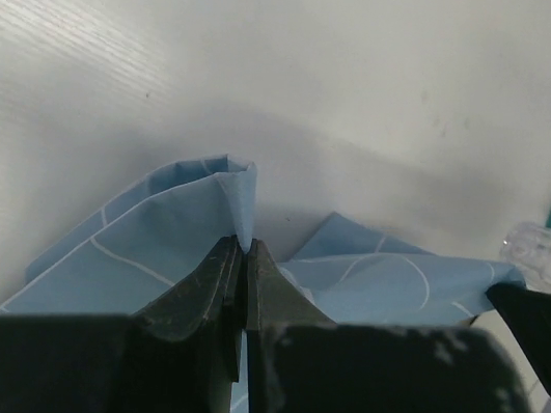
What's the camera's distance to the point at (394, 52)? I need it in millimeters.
~346 mm.

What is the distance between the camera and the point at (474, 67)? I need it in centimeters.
~39.1 cm.

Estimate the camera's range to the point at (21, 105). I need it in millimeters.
~239 mm.

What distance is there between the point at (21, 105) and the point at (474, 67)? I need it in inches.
~15.1 in.

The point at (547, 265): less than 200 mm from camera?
No.

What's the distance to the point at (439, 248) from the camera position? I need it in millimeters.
~443 mm.

